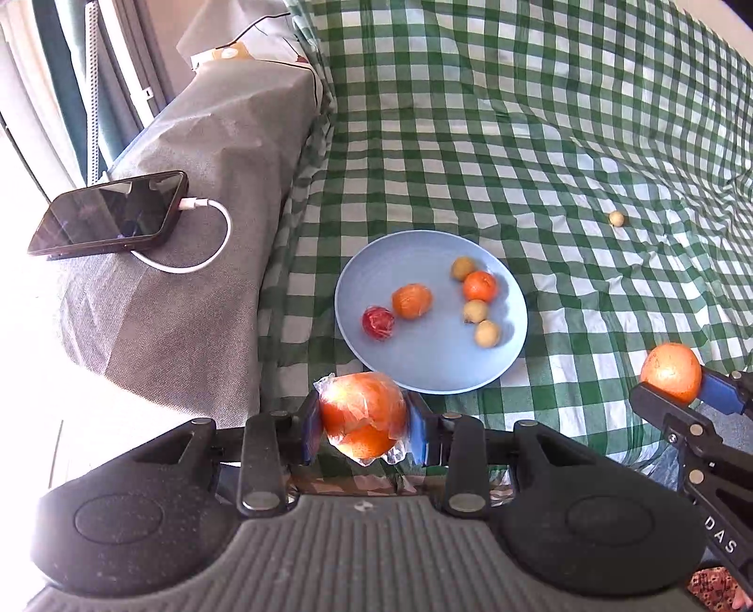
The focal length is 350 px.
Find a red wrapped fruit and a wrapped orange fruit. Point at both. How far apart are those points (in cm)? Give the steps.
Red wrapped fruit: at (377, 322), depth ≈ 33.1 cm
Wrapped orange fruit: at (412, 301), depth ≈ 34.0 cm
Difference across the image ≈ 4.0 cm
Depth difference = 34.0 − 33.1 = 0.9 cm
Distance = √(difference across the image² + depth difference²) = √(4.0² + 0.9²) = 4.1 cm
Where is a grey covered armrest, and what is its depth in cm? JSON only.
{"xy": [188, 306], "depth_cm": 22.6}
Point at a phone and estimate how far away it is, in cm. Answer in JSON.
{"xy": [110, 213], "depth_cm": 21.5}
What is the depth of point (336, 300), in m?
0.341
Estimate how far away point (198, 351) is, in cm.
22.6
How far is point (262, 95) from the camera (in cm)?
34.9
